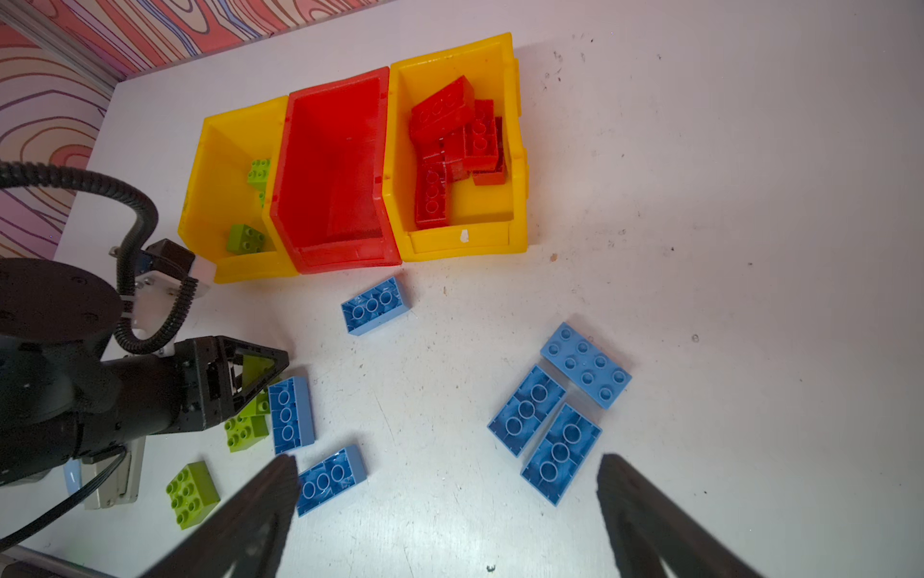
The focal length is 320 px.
> Suppose the arm on whichever side of the frame is closer handles the green brick at 190,490. Is that the left-side arm?
a. yes
b. no
a.
> Suppose the blue brick at 572,354 is moved to where the green brick at 190,490 now sits. Which way does it go in the image, left or right?
a. left
b. right
a.
> If a scanner read this picture from top to bottom, which of the green brick at 190,490 or the blue brick at 572,354 would get scanned first?
a. the green brick
b. the blue brick
b.
